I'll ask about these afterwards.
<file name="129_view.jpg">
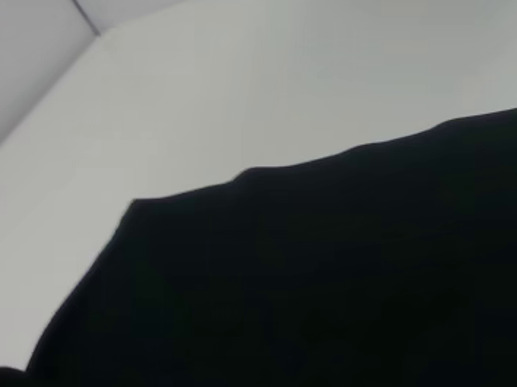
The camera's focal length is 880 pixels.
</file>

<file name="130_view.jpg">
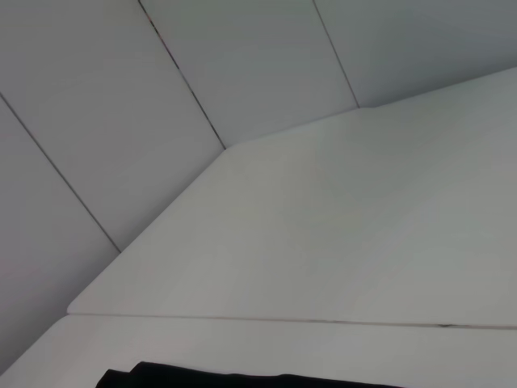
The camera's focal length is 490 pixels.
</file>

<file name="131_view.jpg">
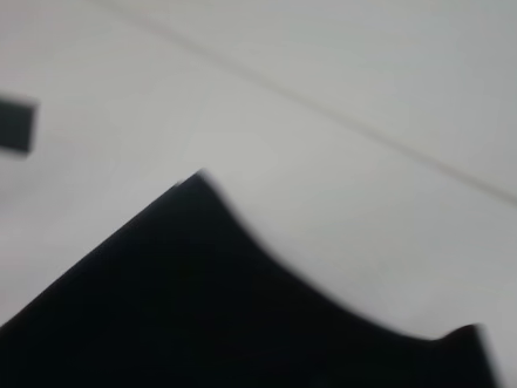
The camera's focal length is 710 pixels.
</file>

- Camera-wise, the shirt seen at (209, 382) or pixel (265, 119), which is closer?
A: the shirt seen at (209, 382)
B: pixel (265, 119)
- A
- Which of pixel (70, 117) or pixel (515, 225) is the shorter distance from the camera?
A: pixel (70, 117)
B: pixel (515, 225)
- B
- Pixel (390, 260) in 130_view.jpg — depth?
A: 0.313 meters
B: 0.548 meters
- B
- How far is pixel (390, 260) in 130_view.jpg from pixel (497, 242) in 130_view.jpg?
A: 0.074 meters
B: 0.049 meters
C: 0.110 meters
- C
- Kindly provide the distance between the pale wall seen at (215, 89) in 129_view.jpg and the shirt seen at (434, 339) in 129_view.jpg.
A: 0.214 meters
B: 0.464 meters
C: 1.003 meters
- B
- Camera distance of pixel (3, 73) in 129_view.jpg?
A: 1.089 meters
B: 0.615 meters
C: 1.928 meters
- A
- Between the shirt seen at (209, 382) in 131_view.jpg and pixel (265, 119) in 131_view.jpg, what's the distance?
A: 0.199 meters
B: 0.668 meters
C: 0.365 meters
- A
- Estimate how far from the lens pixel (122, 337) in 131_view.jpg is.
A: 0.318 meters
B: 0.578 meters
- A
